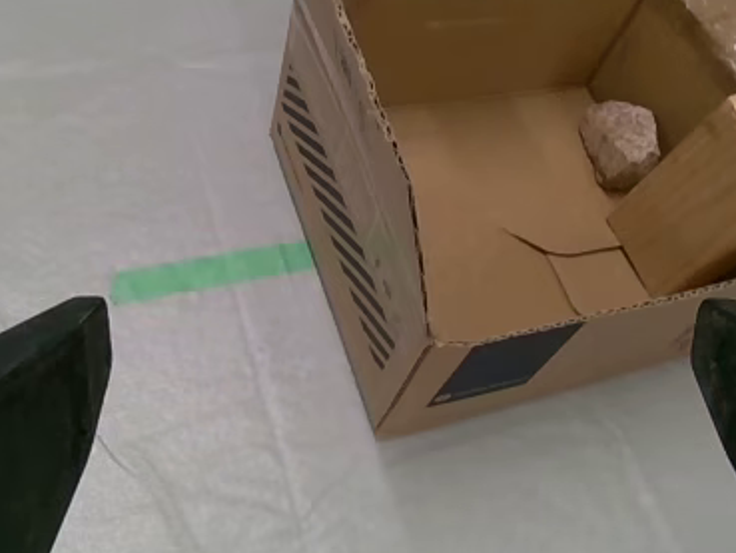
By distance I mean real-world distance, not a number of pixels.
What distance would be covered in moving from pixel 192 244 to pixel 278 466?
0.381 ft

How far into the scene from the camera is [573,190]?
0.455 m

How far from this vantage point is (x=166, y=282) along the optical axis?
0.370 metres

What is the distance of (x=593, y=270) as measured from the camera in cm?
43.0

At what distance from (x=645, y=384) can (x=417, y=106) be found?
195mm

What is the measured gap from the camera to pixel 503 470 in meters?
0.361

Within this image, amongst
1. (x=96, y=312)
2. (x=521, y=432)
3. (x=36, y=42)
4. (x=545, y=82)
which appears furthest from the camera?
(x=545, y=82)

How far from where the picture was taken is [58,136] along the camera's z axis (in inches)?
15.78

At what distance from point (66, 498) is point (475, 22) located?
366mm

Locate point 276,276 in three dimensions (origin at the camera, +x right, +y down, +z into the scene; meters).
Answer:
(-0.045, -0.001, 0.380)

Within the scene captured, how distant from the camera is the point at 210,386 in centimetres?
34.9

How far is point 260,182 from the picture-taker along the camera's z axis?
409 mm

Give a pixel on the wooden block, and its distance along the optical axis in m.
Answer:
(729,190), 0.368 m

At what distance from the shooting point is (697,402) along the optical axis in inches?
15.71

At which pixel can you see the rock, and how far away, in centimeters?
[625,140], 44.1 centimeters

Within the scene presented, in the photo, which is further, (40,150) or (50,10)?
(50,10)

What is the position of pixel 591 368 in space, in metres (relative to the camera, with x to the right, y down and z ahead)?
(0.100, 0.041, 0.364)

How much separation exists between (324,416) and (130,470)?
8.5 cm

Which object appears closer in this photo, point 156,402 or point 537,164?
point 156,402
